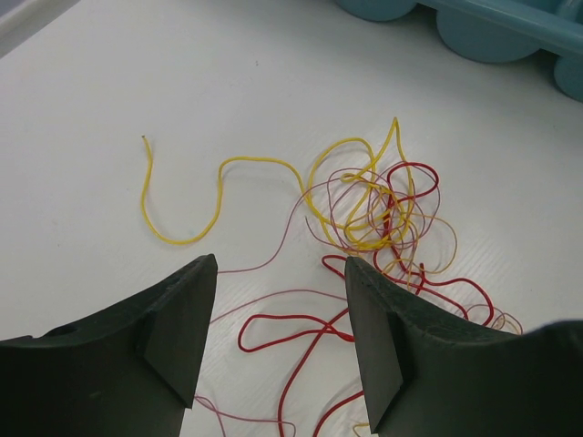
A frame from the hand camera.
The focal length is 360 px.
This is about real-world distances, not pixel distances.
Euclidean the spot at (541, 172)–the spot at (310, 141): 23 cm.
the spot at (314, 99) camera depth: 36 cm.
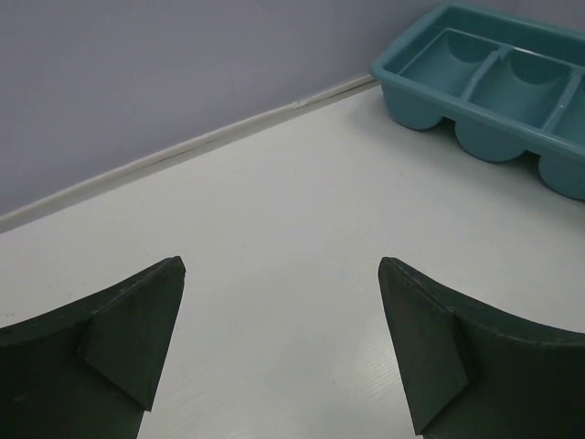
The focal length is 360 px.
Euclidean the spot at (272, 41)–the spot at (275, 414): 50 cm.
the spot at (560, 194) camera depth: 50 cm.
